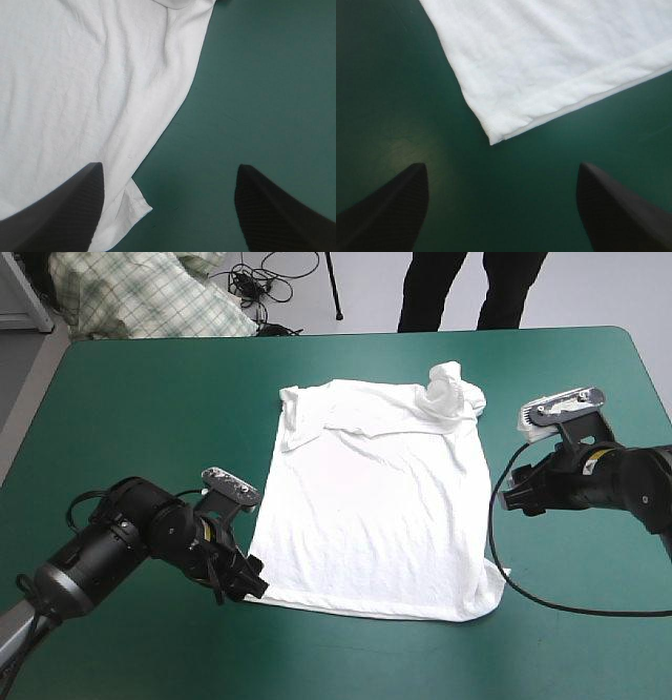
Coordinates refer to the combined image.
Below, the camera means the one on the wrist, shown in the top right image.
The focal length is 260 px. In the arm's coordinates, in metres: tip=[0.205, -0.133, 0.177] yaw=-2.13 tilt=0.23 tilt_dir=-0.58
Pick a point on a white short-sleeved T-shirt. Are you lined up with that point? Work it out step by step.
White short-sleeved T-shirt: pixel (556, 58)
Where the gripper would land: (503, 137)
Error right in the picture ≈ 0.045 m
Error up in the picture ≈ 0.062 m
Picture right, in the arm's axes = (cos(yaw), sin(yaw)) = (cos(-2.13), sin(-2.13)) = (-0.531, -0.848)
Picture up, in the arm's axes = (-sin(yaw), cos(yaw)) = (0.848, -0.531)
Move = error right × picture right + error up × picture up = 0.045 × (-0.531, -0.848) + 0.062 × (0.848, -0.531) = (0.029, -0.071) m
New position = tip + move = (0.205, -0.133) + (0.029, -0.071) = (0.234, -0.204) m
Distance to move = √(0.029² + (-0.071)²) = 0.077 m
Lined up (within 0.02 m)? 0.077 ≥ 0.02, so no
